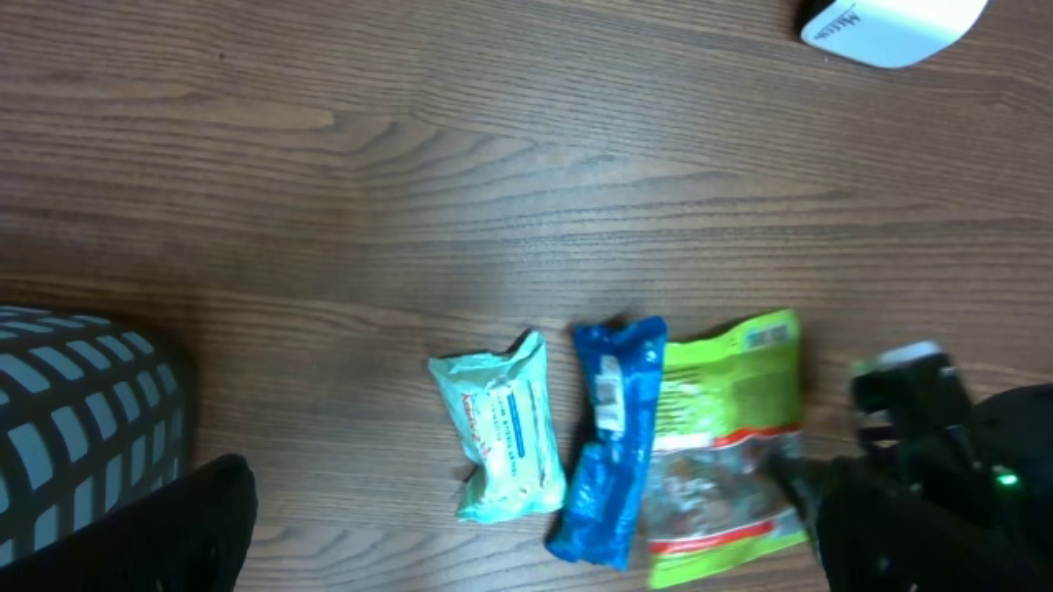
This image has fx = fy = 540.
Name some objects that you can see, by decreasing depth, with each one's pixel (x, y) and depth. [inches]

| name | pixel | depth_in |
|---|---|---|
| green snack bag | [729, 400] | 15.1 |
| blue snack wrapper | [622, 367] | 13.4 |
| light teal packet | [497, 403] | 13.3 |
| gray plastic basket | [96, 416] | 8.6 |

